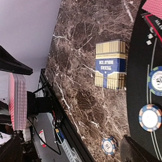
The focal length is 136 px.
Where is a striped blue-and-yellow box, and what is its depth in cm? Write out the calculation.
Position in the image: (110, 64)
Opposite edges: (110, 88), (111, 40)
Size in pixels = sqrt((111 - 110)**2 + (88 - 40)**2) = 48 px
True size ~ 8.9 cm
Depth = focal length * true size / size in pixels = 136 * 8.9 / 48 = 25.2 cm
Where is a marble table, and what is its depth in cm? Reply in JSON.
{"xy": [82, 41], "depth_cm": 35.9}
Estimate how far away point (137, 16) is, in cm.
20.2
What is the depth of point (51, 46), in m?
0.559
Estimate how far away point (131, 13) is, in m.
0.216
